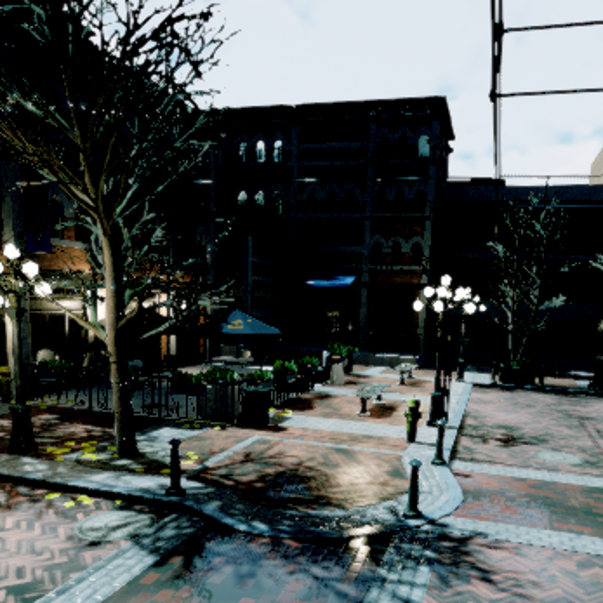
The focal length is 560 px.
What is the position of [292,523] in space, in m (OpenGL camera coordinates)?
(-0.12, -3.13, -7.34)

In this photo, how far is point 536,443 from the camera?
1250 cm

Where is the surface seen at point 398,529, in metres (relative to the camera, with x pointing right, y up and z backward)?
(1.35, -3.18, -7.22)

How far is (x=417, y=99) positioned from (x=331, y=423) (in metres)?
19.5

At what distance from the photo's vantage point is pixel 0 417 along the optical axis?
42.8ft

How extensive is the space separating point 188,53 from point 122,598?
25.0 ft

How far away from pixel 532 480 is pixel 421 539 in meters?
3.80

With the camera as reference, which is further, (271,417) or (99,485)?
(271,417)

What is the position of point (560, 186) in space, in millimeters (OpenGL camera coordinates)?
(12718, 5310, -28002)

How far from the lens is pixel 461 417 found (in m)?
14.5

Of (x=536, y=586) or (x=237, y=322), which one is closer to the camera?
(x=536, y=586)

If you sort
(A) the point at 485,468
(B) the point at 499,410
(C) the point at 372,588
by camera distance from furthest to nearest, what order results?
(B) the point at 499,410
(A) the point at 485,468
(C) the point at 372,588

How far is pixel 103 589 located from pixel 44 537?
5.72 ft

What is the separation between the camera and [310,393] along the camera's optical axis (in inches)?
703

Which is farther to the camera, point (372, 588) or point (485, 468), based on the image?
point (485, 468)

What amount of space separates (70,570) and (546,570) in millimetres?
5618

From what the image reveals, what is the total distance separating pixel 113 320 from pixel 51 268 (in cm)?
762

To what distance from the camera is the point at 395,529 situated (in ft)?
23.6

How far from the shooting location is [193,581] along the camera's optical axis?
5.77 meters

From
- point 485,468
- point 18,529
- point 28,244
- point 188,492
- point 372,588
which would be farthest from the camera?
point 28,244

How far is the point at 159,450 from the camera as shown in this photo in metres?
10.5

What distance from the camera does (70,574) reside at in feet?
19.4

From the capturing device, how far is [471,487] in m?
9.18
